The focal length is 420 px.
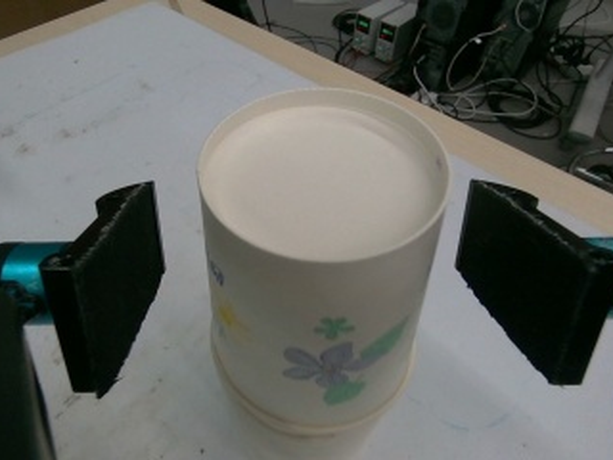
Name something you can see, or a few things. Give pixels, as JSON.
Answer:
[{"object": "top cup", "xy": [322, 250]}]

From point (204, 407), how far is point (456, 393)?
14.6 cm

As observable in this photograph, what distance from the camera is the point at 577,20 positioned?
1.769 m

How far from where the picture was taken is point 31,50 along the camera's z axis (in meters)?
0.466

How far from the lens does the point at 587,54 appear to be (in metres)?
1.667

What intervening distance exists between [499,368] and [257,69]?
367mm

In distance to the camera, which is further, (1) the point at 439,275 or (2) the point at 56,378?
(1) the point at 439,275

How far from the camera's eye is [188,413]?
9.04 inches

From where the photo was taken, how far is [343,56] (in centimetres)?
185.2

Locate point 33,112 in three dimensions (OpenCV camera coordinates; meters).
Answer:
(-0.273, -0.118, 0.394)

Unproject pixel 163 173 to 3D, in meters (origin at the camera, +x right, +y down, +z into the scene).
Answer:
(-0.123, -0.049, 0.348)

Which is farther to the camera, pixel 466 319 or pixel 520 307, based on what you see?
pixel 466 319

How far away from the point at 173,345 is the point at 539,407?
0.216m

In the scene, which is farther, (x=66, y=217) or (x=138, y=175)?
(x=138, y=175)

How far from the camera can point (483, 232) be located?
10.3cm

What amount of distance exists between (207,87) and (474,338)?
343 millimetres

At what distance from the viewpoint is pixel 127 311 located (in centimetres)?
9.0

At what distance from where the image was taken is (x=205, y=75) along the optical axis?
44.5cm
